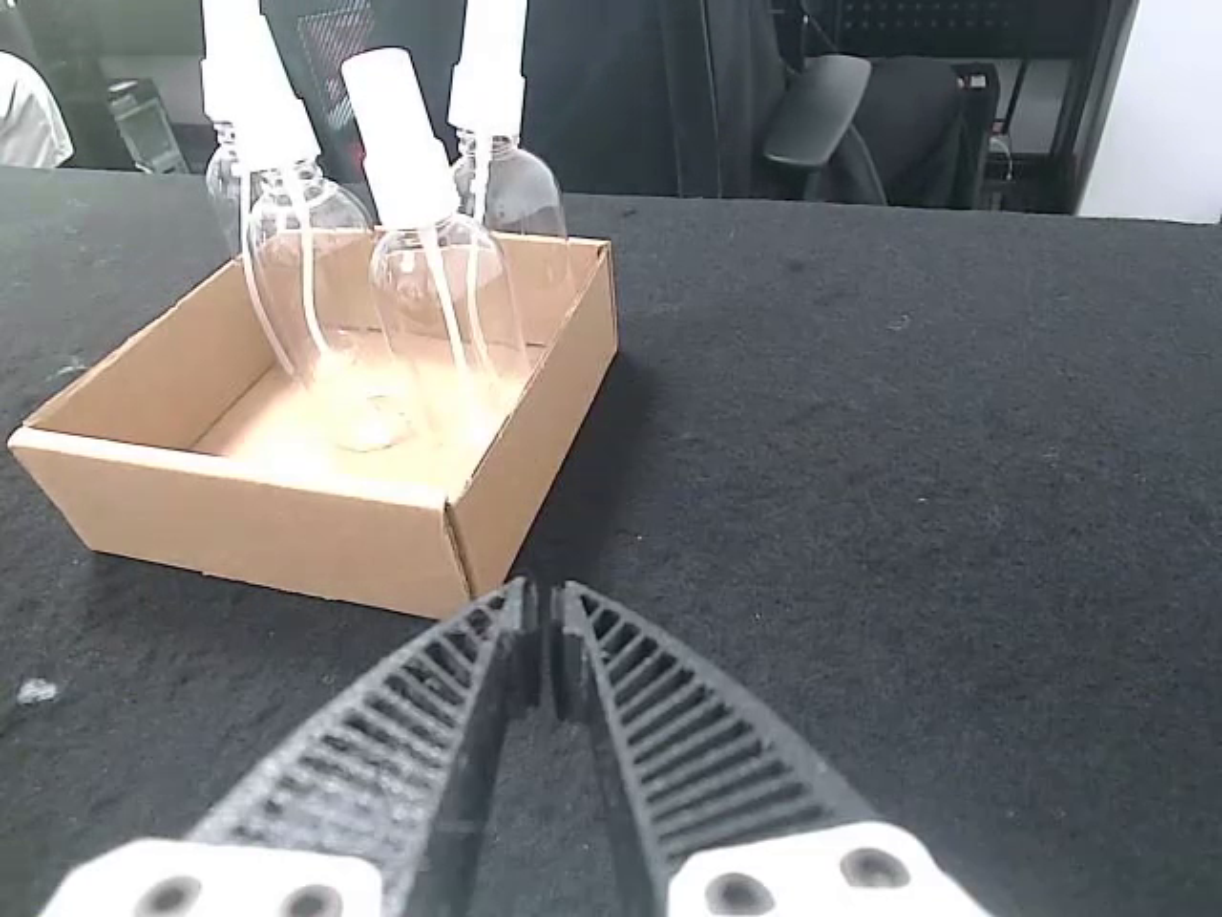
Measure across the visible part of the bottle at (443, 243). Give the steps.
Physical size ≈ 3.6 cm
Endpoints: (371, 271), (484, 228)
Size in the image = √((484 − 371)² + (271 − 228)²) = 121 px
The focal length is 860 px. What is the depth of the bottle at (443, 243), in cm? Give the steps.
Distance = focal length × physical size ÷ size in the image = 860 × 3.6 ÷ 121 = 25.6 cm
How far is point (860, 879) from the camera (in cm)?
7.9
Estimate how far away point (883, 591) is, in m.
0.248
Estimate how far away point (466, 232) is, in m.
0.256
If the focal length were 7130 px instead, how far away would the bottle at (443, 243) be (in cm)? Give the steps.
Distance = focal length × physical size ÷ size in the image = 7130 × 3.6 ÷ 121 = 212.1 cm
